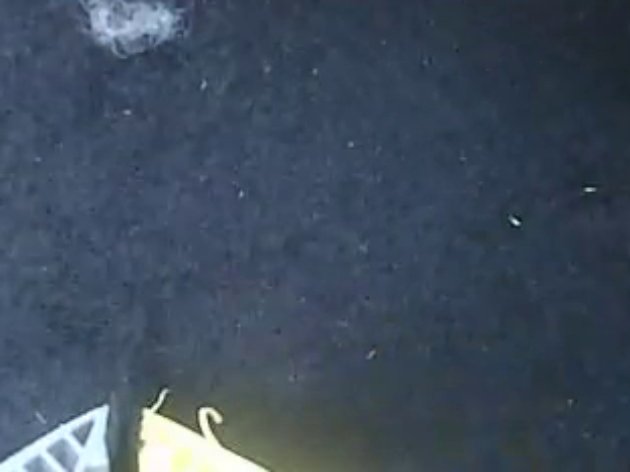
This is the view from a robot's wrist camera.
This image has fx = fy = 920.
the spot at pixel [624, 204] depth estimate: 14.6 centimetres
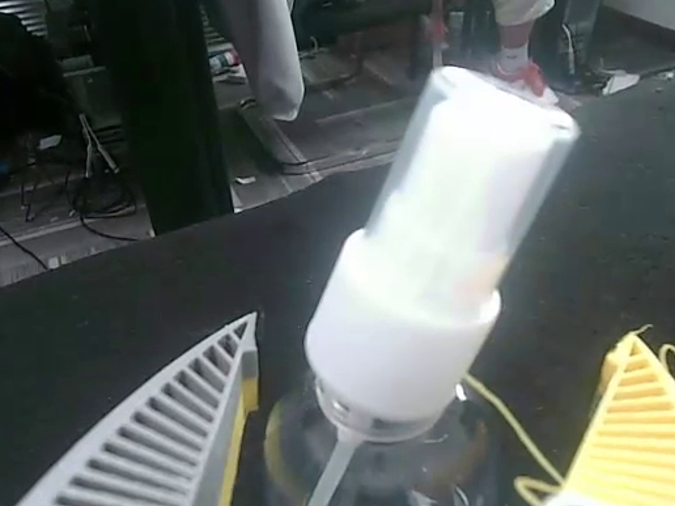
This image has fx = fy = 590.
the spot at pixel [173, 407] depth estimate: 9.9 centimetres
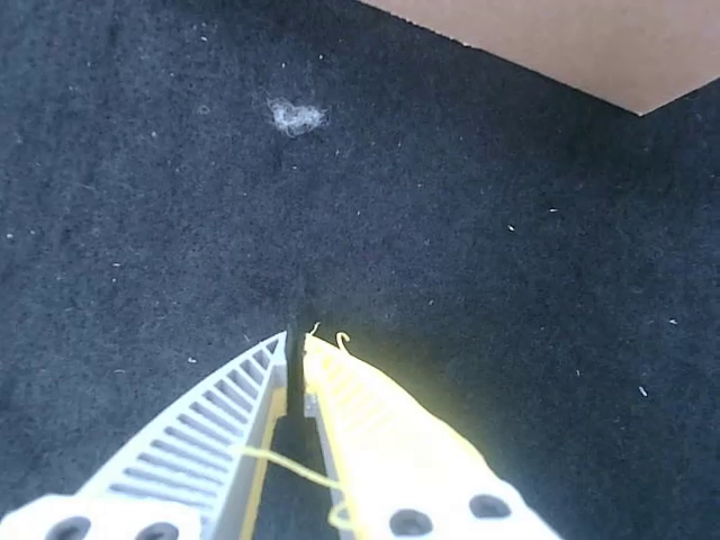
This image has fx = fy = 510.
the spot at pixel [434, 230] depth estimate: 12.9 centimetres
